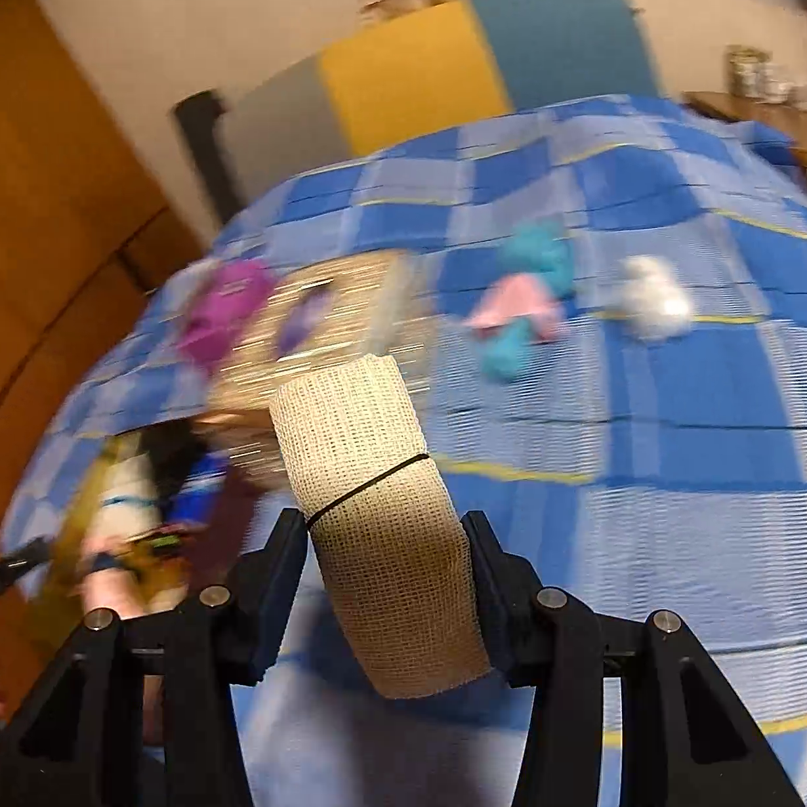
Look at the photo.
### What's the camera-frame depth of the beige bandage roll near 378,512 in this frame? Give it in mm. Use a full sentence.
The beige bandage roll near 378,512 is at a depth of 113 mm.

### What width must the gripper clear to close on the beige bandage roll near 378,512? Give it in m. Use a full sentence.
Width-wise, the beige bandage roll near 378,512 comes in at 0.042 m.

